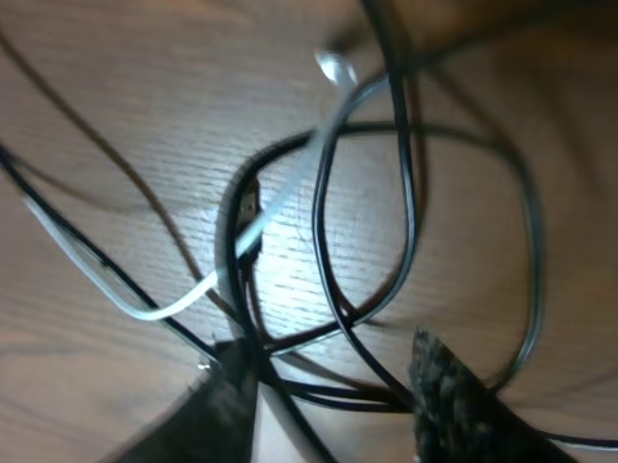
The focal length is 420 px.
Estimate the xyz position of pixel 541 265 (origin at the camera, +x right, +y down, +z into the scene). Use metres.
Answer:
(0.097, 0.014, 0.169)

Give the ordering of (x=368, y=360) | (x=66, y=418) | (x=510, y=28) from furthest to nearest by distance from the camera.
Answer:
(x=66, y=418), (x=368, y=360), (x=510, y=28)

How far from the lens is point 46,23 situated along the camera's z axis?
0.161 meters

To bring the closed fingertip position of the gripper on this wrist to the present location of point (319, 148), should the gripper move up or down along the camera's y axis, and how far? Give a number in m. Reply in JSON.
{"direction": "up", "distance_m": 0.067}

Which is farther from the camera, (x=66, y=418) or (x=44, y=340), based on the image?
(x=66, y=418)

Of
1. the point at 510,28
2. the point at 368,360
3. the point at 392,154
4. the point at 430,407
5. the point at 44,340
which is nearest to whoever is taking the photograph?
the point at 430,407

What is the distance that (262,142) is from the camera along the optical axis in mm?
167

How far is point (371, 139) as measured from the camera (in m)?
0.158

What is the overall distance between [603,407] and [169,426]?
0.220 m

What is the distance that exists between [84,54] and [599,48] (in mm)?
185

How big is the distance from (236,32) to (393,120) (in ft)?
0.213

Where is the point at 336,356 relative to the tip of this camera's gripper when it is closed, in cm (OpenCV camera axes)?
(1.0, 2.9, 11.5)

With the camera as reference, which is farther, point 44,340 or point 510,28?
point 44,340

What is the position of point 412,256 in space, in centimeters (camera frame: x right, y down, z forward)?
(4.5, 1.1, 17.7)

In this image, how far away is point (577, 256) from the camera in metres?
0.165

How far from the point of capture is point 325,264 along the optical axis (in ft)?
0.611

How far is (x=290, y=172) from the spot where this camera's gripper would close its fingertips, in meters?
0.096

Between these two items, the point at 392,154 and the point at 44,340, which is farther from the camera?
the point at 44,340

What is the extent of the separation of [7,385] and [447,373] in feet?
0.957

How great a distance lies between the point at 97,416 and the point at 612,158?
30.3 centimetres

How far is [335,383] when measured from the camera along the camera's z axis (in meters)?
0.218

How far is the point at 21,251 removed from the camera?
0.213m

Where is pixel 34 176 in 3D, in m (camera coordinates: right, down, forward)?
(-0.124, -0.025, 0.192)

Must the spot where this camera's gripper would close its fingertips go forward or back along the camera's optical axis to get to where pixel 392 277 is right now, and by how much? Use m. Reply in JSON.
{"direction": "forward", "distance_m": 0.089}

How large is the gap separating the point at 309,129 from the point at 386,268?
68mm

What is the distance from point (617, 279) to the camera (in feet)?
0.544

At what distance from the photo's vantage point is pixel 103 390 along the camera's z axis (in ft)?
0.825
